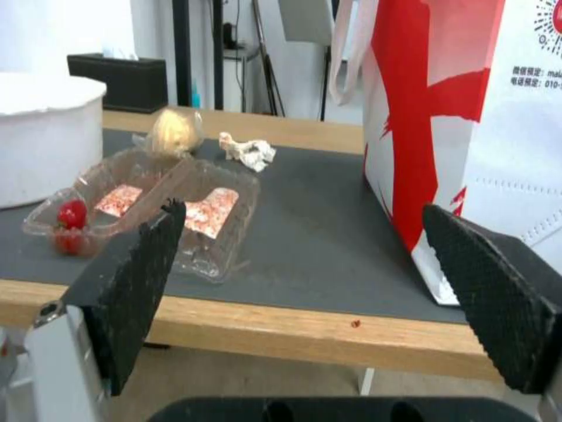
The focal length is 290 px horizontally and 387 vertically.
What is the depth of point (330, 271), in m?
0.310
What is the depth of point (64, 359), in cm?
5.9
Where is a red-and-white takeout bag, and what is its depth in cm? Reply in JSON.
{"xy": [468, 118], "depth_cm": 24.1}
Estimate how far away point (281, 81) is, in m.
2.907
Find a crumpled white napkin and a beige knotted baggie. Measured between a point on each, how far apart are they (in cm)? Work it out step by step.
Crumpled white napkin: at (247, 152), depth ~ 52.9 cm
Beige knotted baggie: at (171, 133), depth ~ 48.6 cm
Gap in the image plane ~ 12.5 cm
Depth gap = 52.9 - 48.6 = 4.3 cm
Total distance = sqrt(gap in the image plane**2 + depth gap**2) = sqrt(12.5**2 + 4.3**2) = 13.2 cm
